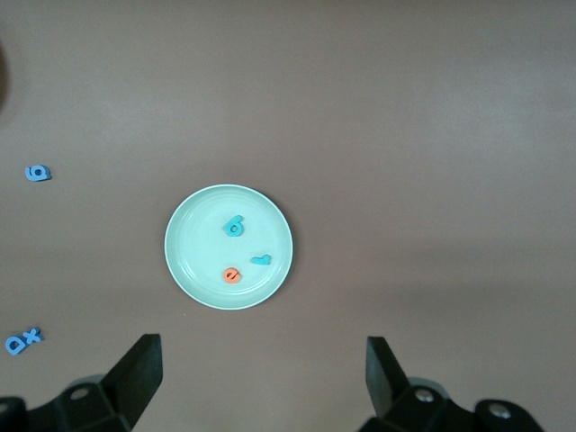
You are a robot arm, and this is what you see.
Could you tell me the width of the green plate? Tell me briefly. 199 millimeters
What is the depth value of the green plate? Tell me briefly. About 557 millimeters from the camera.
